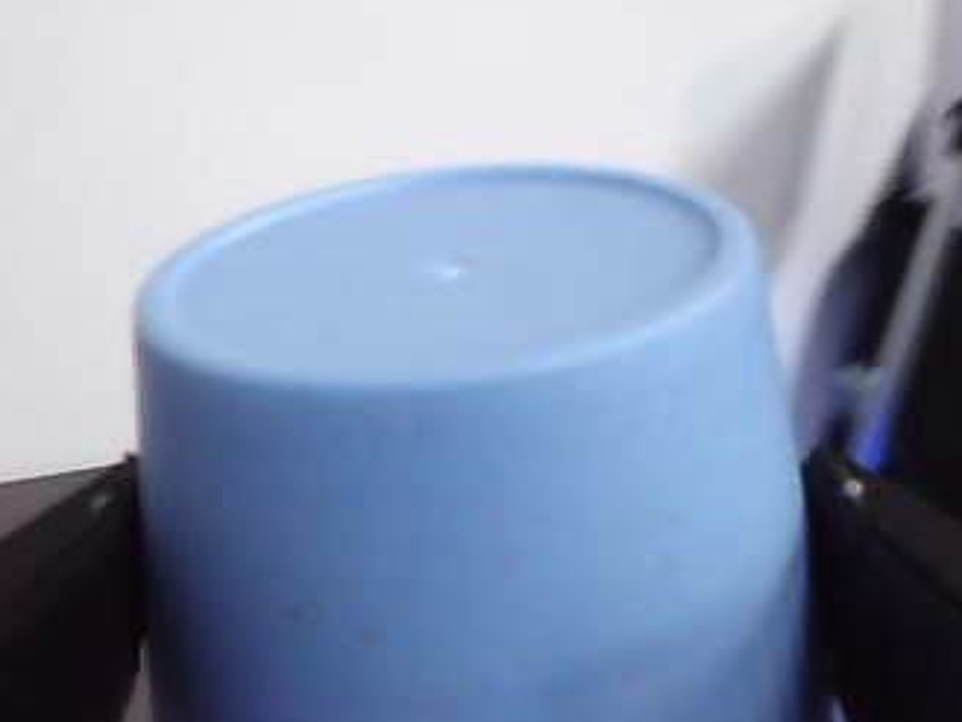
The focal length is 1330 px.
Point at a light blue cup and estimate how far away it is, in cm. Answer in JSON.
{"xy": [459, 374], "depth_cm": 9.7}
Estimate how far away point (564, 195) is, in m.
0.128
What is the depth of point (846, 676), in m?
0.120
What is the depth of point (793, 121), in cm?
119.7
